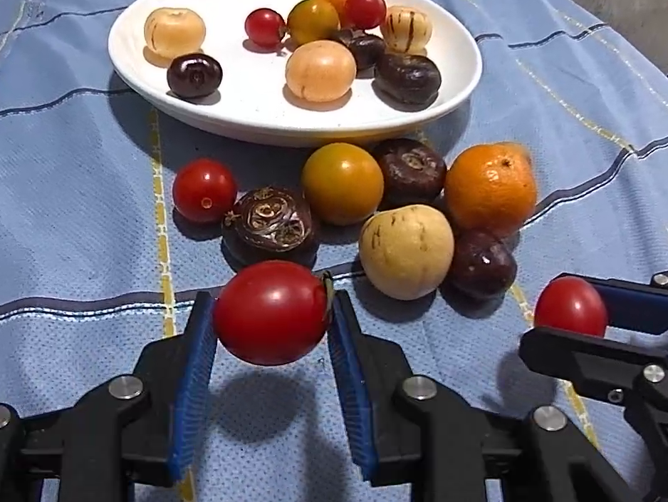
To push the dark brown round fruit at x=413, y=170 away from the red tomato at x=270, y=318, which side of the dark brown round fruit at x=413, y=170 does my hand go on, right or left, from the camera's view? Left
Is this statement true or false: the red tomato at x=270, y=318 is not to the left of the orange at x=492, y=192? False
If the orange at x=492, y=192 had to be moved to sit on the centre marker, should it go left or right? Left
